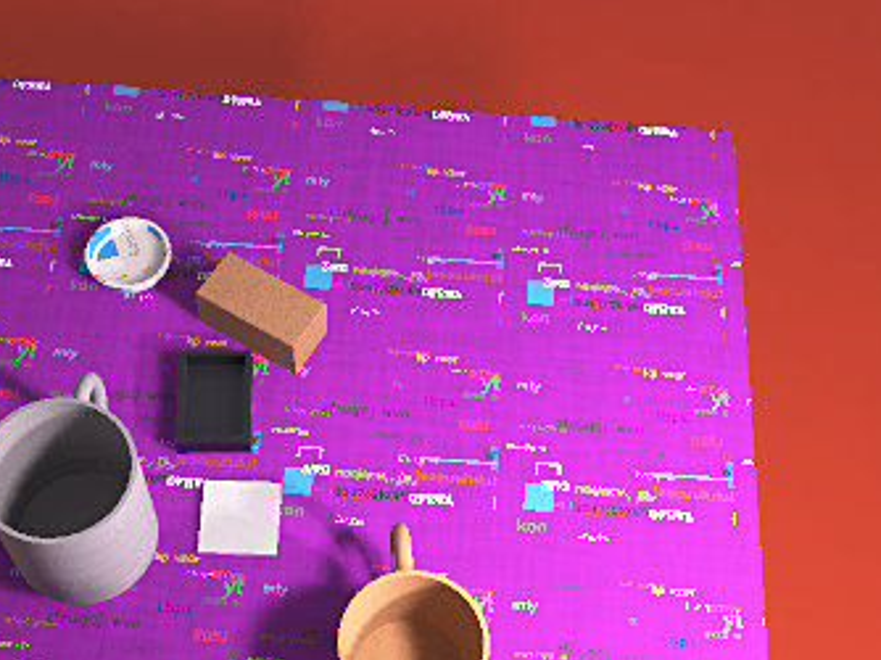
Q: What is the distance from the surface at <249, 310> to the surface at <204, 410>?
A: approximately 7.3 centimeters
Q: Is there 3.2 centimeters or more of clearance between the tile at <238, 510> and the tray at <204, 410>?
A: no
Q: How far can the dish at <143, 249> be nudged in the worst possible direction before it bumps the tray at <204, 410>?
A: approximately 5.9 centimeters
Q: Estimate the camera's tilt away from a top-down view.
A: approximately 31°
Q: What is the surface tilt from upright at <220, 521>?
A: approximately 90°
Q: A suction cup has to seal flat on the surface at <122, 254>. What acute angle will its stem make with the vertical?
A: approximately 0°
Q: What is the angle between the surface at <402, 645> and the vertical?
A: approximately 90°
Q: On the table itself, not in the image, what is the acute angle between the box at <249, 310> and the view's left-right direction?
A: approximately 30°
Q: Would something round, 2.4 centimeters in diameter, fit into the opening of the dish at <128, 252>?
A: yes
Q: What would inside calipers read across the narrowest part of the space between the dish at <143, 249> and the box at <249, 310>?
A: approximately 3.9 centimeters
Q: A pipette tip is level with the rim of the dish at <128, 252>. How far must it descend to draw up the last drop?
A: approximately 1.0 centimeters
